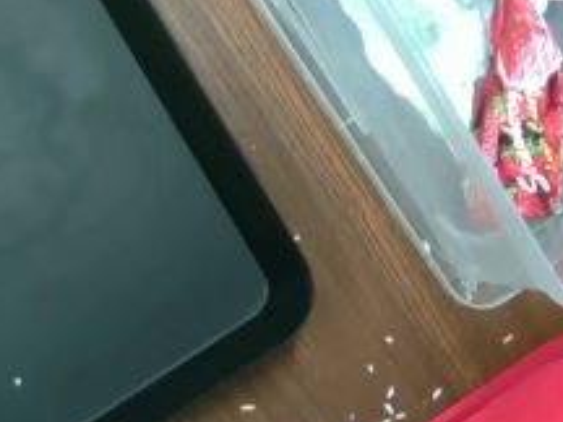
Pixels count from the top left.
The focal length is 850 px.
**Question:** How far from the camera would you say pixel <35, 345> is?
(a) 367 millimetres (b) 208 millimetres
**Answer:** a

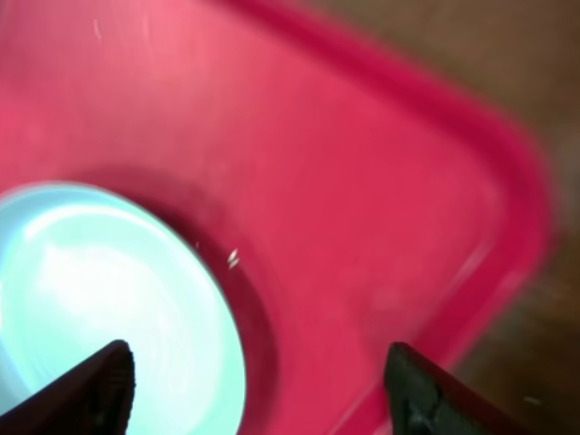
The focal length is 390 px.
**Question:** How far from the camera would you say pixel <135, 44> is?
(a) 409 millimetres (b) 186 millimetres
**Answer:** b

